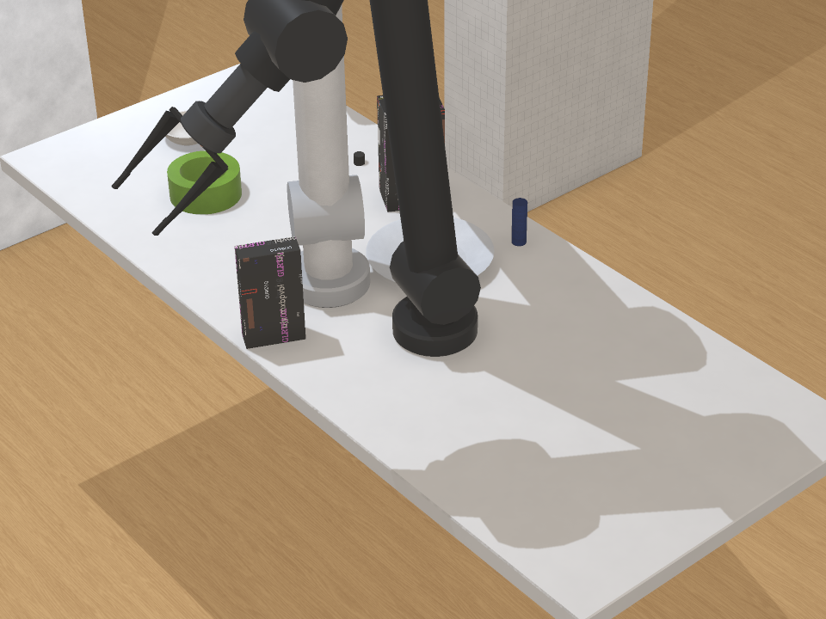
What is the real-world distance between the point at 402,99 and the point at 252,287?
14.74 inches

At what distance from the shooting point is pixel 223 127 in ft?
7.13

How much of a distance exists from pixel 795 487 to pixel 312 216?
2.526 ft

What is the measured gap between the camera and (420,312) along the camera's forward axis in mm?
2510

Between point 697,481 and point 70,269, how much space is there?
83.58 inches

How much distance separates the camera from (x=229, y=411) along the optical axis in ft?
11.96

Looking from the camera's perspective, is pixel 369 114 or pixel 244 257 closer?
pixel 244 257

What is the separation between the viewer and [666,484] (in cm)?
230.0

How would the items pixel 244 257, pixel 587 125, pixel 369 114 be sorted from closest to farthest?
pixel 244 257 < pixel 587 125 < pixel 369 114

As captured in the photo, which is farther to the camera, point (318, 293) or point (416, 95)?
point (318, 293)

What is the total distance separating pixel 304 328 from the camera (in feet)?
8.35

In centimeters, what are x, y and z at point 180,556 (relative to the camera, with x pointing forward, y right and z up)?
(330.8, -43.2, -46.0)

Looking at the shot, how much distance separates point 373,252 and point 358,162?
10.91 inches

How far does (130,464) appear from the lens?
3517 mm

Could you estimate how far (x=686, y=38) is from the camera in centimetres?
492.4

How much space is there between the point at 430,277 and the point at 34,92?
1.82 meters

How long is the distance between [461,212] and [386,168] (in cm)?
14.2

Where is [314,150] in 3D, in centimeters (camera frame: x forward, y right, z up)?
(248.9, -13.8, 22.2)

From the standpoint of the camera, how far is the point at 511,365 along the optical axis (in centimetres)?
250.2

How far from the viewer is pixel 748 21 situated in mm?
5002

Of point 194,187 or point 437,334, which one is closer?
point 194,187

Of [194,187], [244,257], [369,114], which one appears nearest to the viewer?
[194,187]

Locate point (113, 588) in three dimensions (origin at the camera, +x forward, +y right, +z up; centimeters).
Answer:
(324.4, -54.6, -50.9)
